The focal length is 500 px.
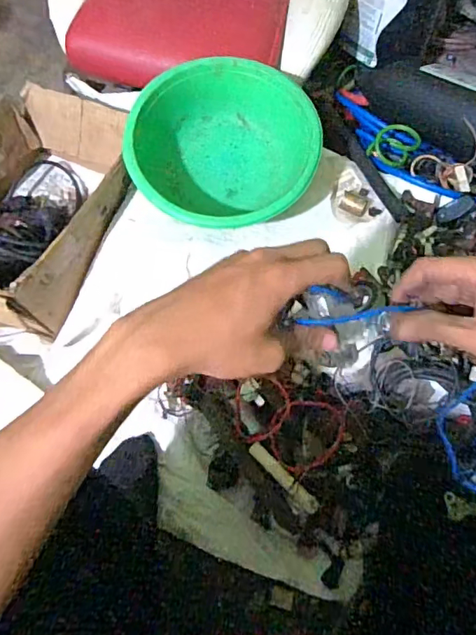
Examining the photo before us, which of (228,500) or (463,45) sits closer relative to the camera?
(228,500)

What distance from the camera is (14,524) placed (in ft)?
0.91

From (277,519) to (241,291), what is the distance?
51.1 cm

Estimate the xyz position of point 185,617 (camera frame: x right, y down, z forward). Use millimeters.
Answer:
(-64, 375, 741)

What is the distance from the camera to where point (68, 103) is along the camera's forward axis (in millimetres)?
734

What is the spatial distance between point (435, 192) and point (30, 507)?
0.67 m

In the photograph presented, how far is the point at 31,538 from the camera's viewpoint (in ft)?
0.94

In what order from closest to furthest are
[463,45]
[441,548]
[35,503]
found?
1. [35,503]
2. [441,548]
3. [463,45]

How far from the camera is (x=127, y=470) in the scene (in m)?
0.77

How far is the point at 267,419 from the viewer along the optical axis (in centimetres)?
73.2

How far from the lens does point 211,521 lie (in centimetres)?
75.4

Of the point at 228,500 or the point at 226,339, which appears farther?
the point at 228,500

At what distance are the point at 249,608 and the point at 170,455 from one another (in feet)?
0.70

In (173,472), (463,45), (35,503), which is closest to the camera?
(35,503)

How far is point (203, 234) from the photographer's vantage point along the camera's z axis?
2.354ft

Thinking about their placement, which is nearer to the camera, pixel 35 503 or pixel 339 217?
pixel 35 503

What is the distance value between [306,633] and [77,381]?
0.58 metres

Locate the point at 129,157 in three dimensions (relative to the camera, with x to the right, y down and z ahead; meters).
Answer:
(-0.146, -0.219, 0.654)

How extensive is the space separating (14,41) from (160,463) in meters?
0.95

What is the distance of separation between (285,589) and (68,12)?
0.94 m

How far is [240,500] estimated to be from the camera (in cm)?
74.1

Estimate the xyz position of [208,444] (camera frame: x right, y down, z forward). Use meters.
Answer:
(-0.039, 0.169, 0.755)

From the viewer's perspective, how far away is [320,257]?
0.31 meters
